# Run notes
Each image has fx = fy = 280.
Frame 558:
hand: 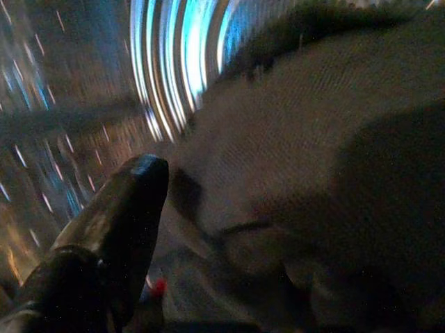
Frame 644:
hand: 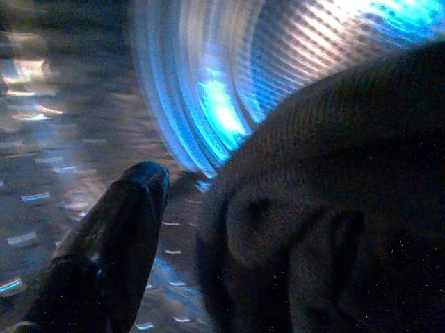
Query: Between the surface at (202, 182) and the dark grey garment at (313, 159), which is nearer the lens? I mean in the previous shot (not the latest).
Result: dark grey garment at (313, 159)
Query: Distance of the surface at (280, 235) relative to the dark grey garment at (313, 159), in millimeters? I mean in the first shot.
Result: 23
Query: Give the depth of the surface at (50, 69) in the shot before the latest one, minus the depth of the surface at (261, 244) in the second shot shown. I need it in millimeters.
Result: 329
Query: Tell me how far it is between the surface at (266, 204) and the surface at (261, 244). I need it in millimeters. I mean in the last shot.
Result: 14
